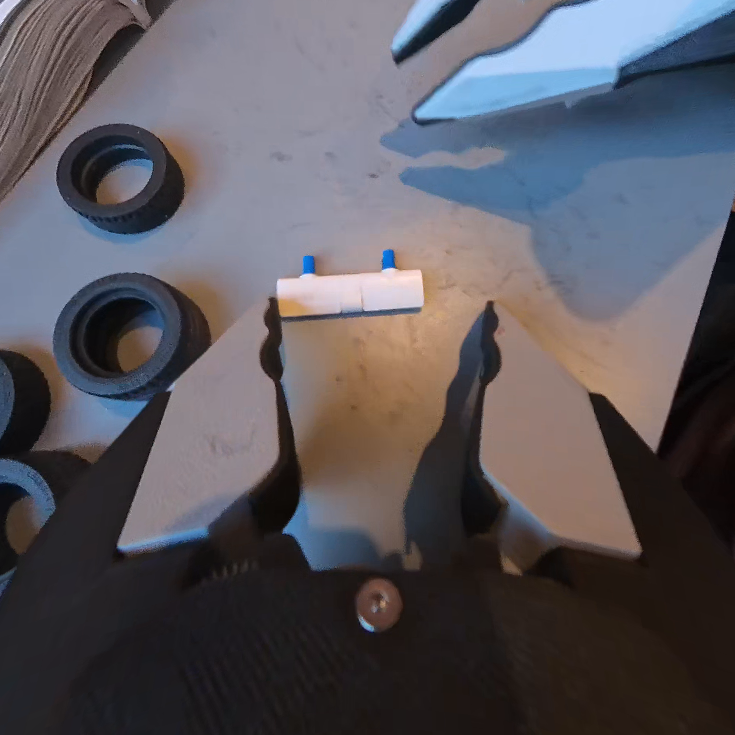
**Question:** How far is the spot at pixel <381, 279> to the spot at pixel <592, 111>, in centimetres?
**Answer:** About 12.9 centimetres apart.

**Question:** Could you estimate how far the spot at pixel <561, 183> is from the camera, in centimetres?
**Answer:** 15.7 centimetres from the camera.

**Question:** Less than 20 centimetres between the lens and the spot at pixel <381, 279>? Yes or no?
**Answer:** yes

